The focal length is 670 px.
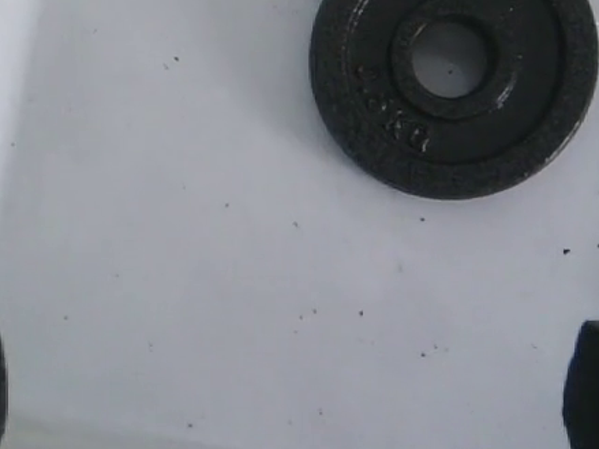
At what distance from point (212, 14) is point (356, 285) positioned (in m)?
0.108

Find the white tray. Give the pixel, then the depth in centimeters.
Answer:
[203, 231], 23.0 centimeters

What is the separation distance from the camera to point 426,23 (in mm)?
210

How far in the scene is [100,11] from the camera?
0.236m

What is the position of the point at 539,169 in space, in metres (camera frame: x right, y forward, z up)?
(0.075, 0.211, 0.017)

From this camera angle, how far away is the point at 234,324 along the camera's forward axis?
0.745 ft

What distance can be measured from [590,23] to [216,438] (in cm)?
17.7

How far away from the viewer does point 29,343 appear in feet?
0.750

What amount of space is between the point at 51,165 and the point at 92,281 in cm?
4.3

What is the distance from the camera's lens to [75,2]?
0.237 m

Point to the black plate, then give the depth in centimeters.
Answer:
(455,55), 21.7 centimeters

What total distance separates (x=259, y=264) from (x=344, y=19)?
0.085m

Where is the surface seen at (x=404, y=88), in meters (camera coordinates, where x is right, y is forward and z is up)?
(0.033, 0.211, 0.043)

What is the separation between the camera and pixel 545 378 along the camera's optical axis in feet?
0.736

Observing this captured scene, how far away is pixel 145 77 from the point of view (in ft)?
0.769

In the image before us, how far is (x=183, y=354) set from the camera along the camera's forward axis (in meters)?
0.227
